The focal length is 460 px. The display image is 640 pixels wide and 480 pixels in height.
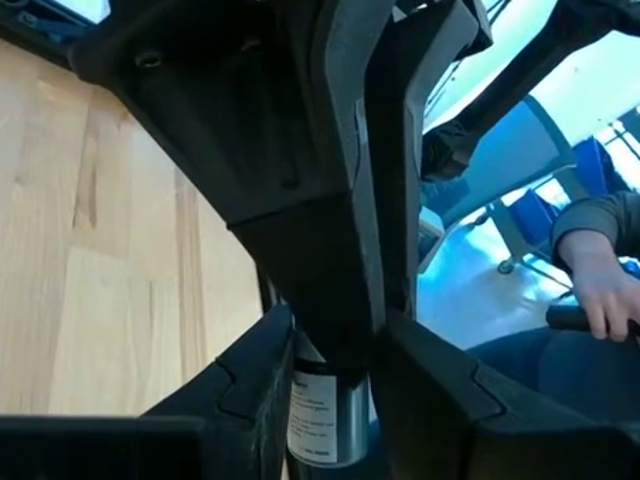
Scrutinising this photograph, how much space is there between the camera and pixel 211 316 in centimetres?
39.8

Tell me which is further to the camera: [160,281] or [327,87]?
[160,281]

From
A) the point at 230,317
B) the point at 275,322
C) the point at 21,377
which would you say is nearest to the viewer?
the point at 275,322

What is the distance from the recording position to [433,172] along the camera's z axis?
711 millimetres

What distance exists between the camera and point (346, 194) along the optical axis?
80 millimetres

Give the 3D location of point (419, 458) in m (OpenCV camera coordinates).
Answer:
(0.016, 0.035, 0.074)

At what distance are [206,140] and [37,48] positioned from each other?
44.1 centimetres

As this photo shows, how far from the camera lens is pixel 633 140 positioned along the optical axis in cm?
334.3

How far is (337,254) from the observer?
0.09m

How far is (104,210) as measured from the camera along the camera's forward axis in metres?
0.38

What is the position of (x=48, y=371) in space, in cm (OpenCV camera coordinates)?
(-17.3, 8.4, 27.5)

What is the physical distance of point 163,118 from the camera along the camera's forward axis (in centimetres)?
8.5

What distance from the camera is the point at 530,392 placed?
66 millimetres

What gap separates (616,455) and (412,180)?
3.18 inches

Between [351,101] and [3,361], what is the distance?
284 mm

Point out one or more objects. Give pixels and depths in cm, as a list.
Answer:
- small food coloring bottle [319, 414]: 10.0 cm

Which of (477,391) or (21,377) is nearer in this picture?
(477,391)

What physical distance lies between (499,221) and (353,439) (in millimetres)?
3859
